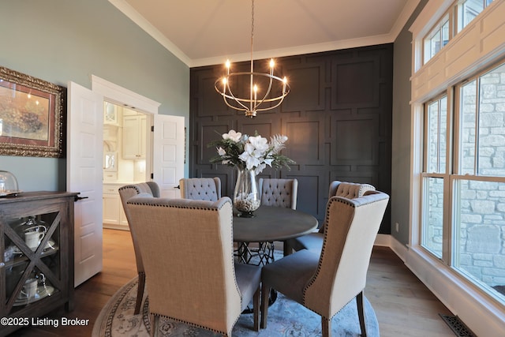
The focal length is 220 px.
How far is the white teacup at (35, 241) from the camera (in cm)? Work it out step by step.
Opposite edges: (24, 235), (44, 235)
True span ≈ 14.8 cm
Span in the image = 44 − 24 = 20 px
Depth = focal length × true span / span in the image = 220 × 14.8 / 20 = 162.8 cm
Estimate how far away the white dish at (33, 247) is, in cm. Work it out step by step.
Opposite edges: (9, 247), (56, 244)
True span ≈ 37.5 cm
Span in the image = √((56 − 9)² + (247 − 244)²) = 47 px
Depth = focal length × true span / span in the image = 220 × 37.5 / 47 = 175.5 cm
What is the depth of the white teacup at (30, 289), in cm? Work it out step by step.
Opposite edges: (30, 278), (30, 298)
True span ≈ 14.1 cm
Span in the image = 298 − 278 = 20 px
Depth = focal length × true span / span in the image = 220 × 14.1 / 20 = 155.1 cm
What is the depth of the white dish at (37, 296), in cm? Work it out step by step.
Opposite edges: (15, 300), (54, 291)
True span ≈ 29.8 cm
Span in the image = √((54 − 15)² + (300 − 291)²) = 40 px
Depth = focal length × true span / span in the image = 220 × 29.8 / 40 = 163.9 cm
